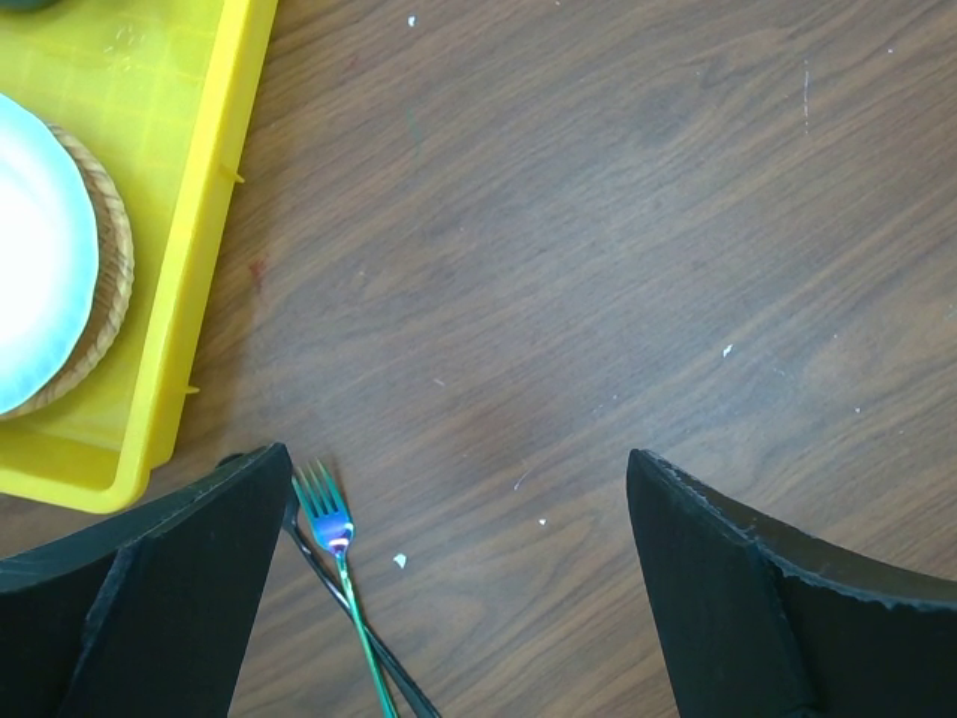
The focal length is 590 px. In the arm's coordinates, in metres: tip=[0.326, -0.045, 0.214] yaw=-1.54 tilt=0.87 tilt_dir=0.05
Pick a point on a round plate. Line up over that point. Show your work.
Round plate: at (48, 223)
Going straight down, the gripper lands at: (476, 413)
Gap right in the picture ≈ -0.219 m
Gap up in the picture ≈ 0.099 m
Picture right, in the arm's axes = (cos(yaw), sin(yaw)) = (cos(-1.54), sin(-1.54)) = (0.031, -1.000)
Picture up, in the arm's axes = (-sin(yaw), cos(yaw)) = (1.000, 0.031)
Move = gap right * picture right + gap up * picture up = -0.219 * (0.031, -1.000) + 0.099 * (1.000, 0.031) = (0.092, 0.222) m
New position = tip + move = (0.326, -0.045) + (0.092, 0.222) = (0.418, 0.177) m
Distance to move = sqrt(0.092^2 + 0.222^2) = 0.240 m
Lined up before moving (within 0.02 m)? 0.240 >= 0.02, so no
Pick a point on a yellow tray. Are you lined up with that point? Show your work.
Yellow tray: at (151, 81)
Going straight down, the gripper lands at: (476, 413)
Gap right in the picture ≈ -0.194 m
Gap up in the picture ≈ 0.196 m
Picture right, in the arm's axes = (cos(yaw), sin(yaw)) = (cos(-1.54), sin(-1.54)) = (0.031, -1.000)
Picture up, in the arm's axes = (-sin(yaw), cos(yaw)) = (1.000, 0.031)
Move = gap right * picture right + gap up * picture up = -0.194 * (0.031, -1.000) + 0.196 * (1.000, 0.031) = (0.190, 0.200) m
New position = tip + move = (0.326, -0.045) + (0.190, 0.200) = (0.516, 0.155) m
Distance to move = sqrt(0.190^2 + 0.200^2) = 0.276 m
Lined up (within 0.02 m)? 0.276 >= 0.02, so no
